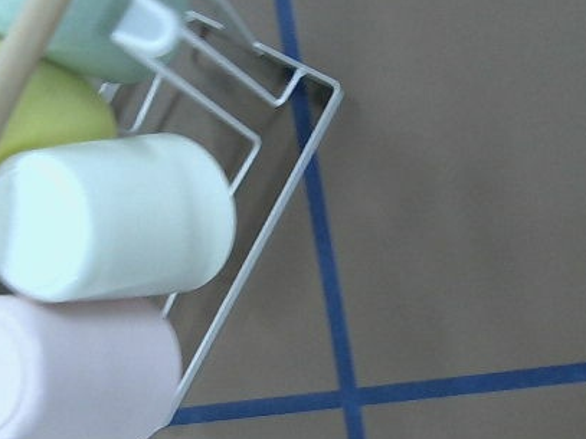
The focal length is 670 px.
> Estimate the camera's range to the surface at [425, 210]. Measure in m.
0.367 meters.
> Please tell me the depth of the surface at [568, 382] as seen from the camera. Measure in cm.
34.3 centimeters.
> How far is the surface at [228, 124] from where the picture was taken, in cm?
39.6 centimeters.
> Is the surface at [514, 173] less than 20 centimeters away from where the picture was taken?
No.
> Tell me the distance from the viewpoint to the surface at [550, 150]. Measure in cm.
35.7 centimeters.
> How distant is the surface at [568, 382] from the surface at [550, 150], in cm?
12.1 centimeters.
